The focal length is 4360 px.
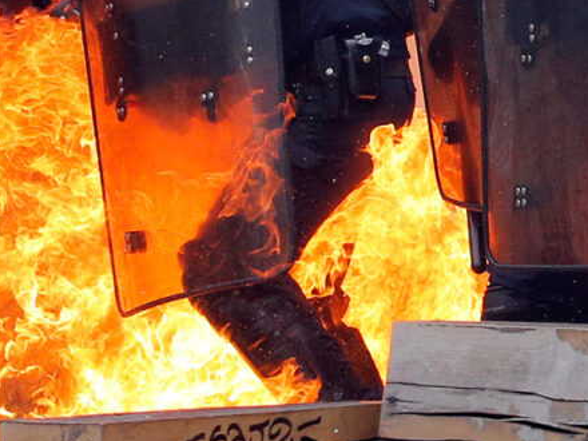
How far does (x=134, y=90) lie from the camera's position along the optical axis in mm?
9241

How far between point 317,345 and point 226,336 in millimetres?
194

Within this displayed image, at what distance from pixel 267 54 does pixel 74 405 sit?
1463 mm

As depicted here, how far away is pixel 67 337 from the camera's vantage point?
10.0 metres

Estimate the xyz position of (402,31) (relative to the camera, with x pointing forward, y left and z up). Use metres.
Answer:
(9.93, -0.25, 0.43)

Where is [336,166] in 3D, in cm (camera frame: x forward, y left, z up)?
(955, -9, 12)

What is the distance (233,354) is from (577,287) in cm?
103

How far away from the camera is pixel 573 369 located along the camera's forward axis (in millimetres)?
6370

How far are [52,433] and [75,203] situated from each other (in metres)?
3.97

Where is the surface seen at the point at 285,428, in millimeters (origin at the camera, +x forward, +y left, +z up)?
(6820, 14, -324)

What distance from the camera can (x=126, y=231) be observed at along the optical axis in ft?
30.6

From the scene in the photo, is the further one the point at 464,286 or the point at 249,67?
the point at 464,286

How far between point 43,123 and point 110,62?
4.23ft

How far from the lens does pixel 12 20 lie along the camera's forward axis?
10.5 m

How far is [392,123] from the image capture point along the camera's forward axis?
9859mm

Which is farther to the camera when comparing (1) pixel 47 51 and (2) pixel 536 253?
(1) pixel 47 51

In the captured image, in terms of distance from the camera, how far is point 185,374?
33.1ft

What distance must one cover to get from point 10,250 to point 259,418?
3695mm

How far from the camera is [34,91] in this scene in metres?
10.6

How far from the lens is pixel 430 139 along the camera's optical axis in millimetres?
9816
